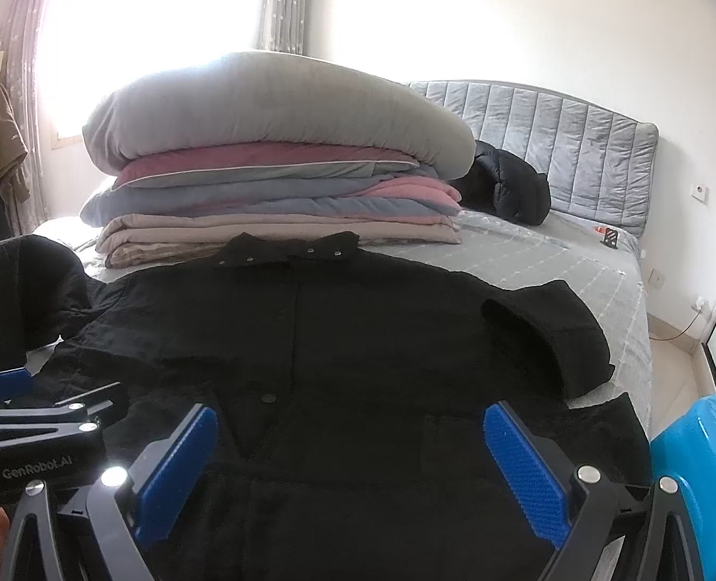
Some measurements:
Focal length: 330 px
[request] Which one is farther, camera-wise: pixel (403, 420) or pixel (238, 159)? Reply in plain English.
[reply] Measured from the camera, the farther of pixel (403, 420) and pixel (238, 159) is pixel (238, 159).
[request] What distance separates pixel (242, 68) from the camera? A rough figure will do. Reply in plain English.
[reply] The depth of pixel (242, 68) is 57 cm.
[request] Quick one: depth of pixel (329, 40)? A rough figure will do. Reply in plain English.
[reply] Measured from the camera, pixel (329, 40) is 228 cm away.
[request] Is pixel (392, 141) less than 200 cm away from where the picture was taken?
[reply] Yep
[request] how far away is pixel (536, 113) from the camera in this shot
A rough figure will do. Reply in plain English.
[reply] The depth of pixel (536, 113) is 140 cm.
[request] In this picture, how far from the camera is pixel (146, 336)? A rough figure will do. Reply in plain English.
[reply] The photo places pixel (146, 336) at a depth of 35 cm.
